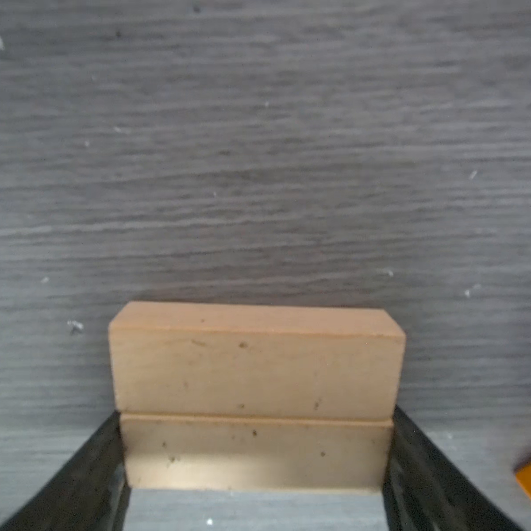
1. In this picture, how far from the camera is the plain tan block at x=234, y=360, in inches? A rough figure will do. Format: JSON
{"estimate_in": 3}
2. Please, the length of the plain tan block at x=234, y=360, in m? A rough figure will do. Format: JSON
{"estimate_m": 0.07}
